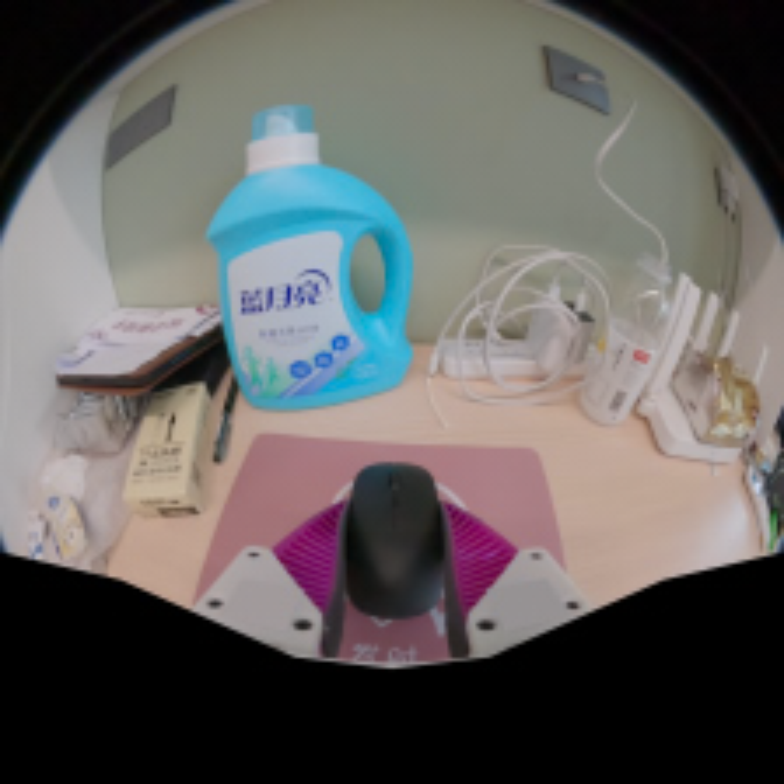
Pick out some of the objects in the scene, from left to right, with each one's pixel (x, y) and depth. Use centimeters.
beige cardboard box: [162, 481]; 18.3 cm
pink mouse pad: [281, 481]; 23.0 cm
blue detergent bottle: [295, 334]; 24.0 cm
white power strip: [512, 358]; 32.3 cm
white cable: [579, 264]; 29.7 cm
white pill bottle: [638, 327]; 20.9 cm

